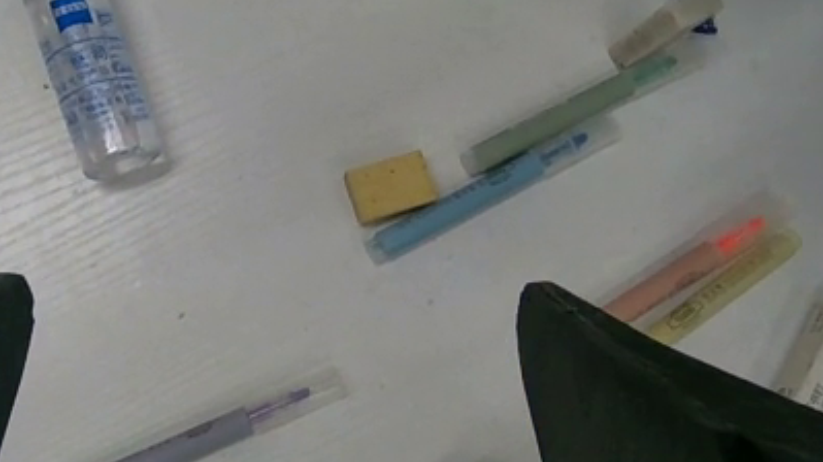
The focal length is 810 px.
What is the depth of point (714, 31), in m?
0.352
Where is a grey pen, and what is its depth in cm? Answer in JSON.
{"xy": [221, 432], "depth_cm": 31.0}
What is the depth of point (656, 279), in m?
0.333
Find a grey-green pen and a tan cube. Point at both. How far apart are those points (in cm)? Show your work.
Grey-green pen: pixel (607, 95), depth ~ 34.2 cm
Tan cube: pixel (386, 188), depth ~ 32.5 cm
Gap in the image plane ~ 10.4 cm
Depth gap = 34.2 - 32.5 = 1.7 cm
Distance = sqrt(gap in the image plane**2 + depth gap**2) = sqrt(10.4**2 + 1.7**2) = 10.5 cm
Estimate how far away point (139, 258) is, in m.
0.325
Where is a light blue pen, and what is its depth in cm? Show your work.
Pixel: (397, 240)
Edges: (369, 253), (613, 124)
Span in the image = sqrt((613 - 369)**2 + (253 - 124)**2) = 276 px
Physical span ~ 12.1 cm
Depth = focal length * physical span / span in the image = 810 * 12.1 / 276 = 35.5 cm
